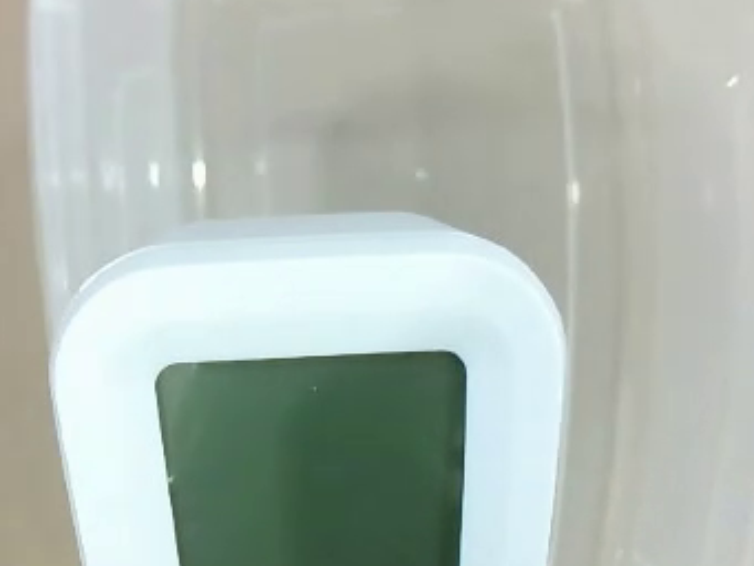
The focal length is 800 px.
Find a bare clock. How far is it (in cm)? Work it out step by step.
Pixel: (315, 560)
Endpoints: (85, 558), (547, 551)
Size in the image = √((547 - 85)² + (558 - 551)²) = 462 px
Physical size ≈ 6.1 cm
Distance from the camera = focal length × physical size / size in the image = 800 × 6.1 / 462 = 10.6 cm
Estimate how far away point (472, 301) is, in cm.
9.1
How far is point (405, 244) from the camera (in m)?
0.09
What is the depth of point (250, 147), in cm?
28.3
